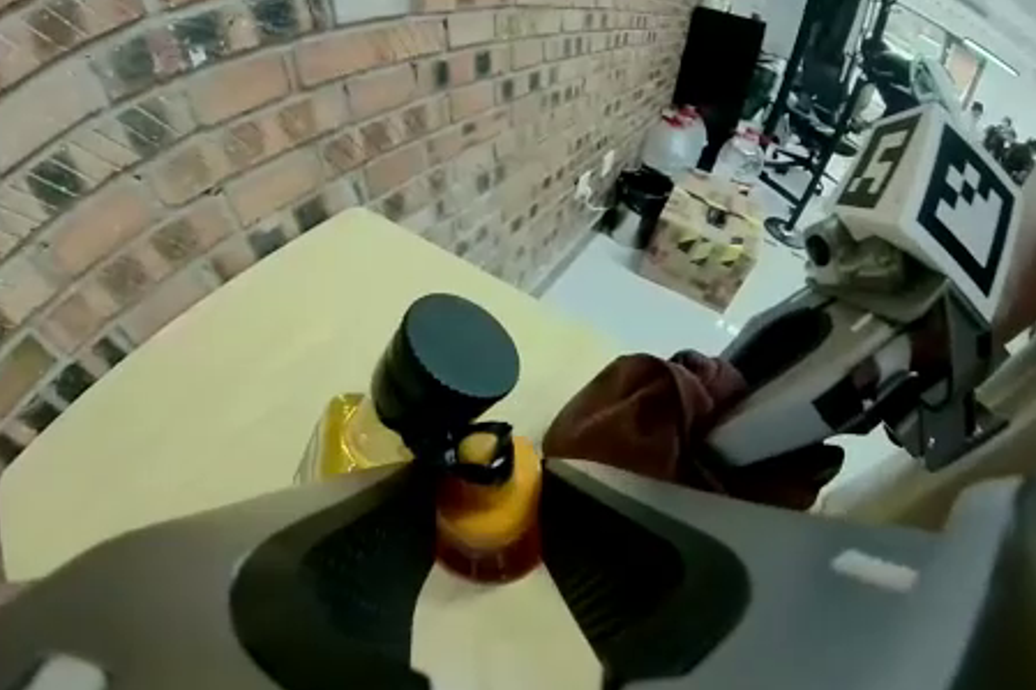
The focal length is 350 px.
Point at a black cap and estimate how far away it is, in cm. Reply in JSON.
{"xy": [448, 363], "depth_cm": 8.1}
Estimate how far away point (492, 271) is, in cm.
93.4
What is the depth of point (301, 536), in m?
0.051
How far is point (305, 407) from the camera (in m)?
0.264
